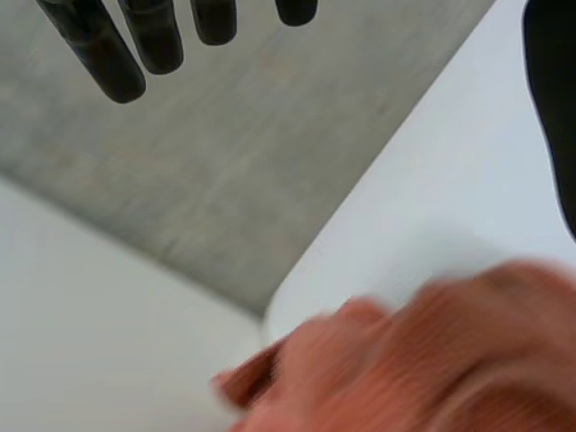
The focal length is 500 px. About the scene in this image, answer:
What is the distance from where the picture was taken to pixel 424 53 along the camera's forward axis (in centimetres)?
55.2

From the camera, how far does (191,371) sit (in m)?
0.48

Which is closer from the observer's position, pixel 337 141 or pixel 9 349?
pixel 9 349

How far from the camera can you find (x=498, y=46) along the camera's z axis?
485 millimetres

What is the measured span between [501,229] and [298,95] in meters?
0.29

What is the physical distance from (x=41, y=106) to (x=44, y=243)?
0.14 meters

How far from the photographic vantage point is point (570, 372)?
0.463ft

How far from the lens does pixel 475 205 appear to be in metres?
0.37

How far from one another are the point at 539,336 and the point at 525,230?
18.6cm

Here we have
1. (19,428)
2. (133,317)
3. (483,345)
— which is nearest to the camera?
(483,345)

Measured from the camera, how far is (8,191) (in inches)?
20.70

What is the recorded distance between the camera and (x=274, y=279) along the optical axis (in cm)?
61.3

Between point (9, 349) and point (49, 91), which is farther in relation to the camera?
point (49, 91)

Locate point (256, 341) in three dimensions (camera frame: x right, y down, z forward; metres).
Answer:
(-0.035, 0.144, 0.574)

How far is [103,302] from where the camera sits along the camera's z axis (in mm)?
488

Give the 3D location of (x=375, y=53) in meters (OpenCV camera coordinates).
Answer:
(0.096, -0.178, 0.544)

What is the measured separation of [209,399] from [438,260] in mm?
251

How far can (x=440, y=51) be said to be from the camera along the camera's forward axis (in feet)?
1.82

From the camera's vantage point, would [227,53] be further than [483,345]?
Yes

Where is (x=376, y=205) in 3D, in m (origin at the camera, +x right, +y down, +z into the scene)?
(0.091, -0.011, 0.510)

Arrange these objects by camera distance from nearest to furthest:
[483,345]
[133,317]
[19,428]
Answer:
[483,345], [19,428], [133,317]

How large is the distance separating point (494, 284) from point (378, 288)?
17.1 centimetres

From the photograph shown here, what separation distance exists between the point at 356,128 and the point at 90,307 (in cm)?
33.4
